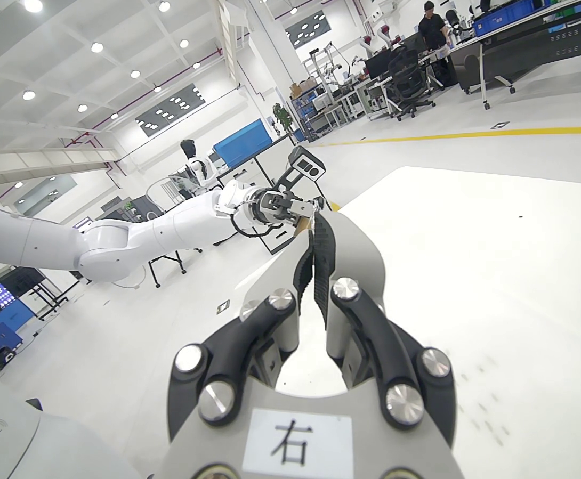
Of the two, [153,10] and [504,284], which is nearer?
[504,284]

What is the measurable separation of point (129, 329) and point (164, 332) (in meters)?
0.89

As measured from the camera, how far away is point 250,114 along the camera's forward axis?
6147 mm

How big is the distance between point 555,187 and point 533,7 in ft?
9.17

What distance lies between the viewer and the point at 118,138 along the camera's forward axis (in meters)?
5.89

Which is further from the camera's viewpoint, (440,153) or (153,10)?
(153,10)

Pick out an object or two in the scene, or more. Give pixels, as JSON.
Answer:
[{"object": "lock", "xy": [302, 222]}]

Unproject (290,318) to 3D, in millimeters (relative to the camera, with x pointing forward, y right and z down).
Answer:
(86, 1, 26)

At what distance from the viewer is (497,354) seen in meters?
0.23

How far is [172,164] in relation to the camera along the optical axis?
611.5cm

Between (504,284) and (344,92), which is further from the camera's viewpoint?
(344,92)

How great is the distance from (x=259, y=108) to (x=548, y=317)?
6743 millimetres

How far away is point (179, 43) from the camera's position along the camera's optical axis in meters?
4.78

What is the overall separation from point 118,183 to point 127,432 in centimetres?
579.0

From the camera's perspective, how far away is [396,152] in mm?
3103

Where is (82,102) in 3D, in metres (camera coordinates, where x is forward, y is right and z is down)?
(4.686, -4.014, -2.647)

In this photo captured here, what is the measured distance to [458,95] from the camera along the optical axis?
3493 mm

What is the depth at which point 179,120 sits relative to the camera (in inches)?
233.31
